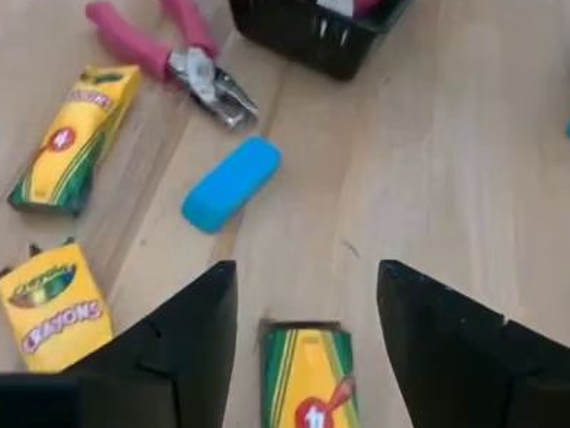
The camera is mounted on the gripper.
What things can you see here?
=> There are three small crayon boxes, a blue eraser-like block, a tool with pink handles, part of a black container and two dark gripper fingers on a wooden surface.
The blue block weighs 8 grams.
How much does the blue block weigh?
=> The blue block weighs 8 grams.
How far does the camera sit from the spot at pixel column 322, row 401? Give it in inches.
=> 7.1 inches.
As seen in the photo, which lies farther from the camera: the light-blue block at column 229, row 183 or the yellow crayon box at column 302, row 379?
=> The light-blue block.
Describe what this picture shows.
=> A gripper's two dark fingers reach over a wooden surface toward a small yellow and green crayon box, with two more crayon boxes, a blue block, a pink-handled tool and a black container nearby.
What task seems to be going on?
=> Possibly picking up a crayon box
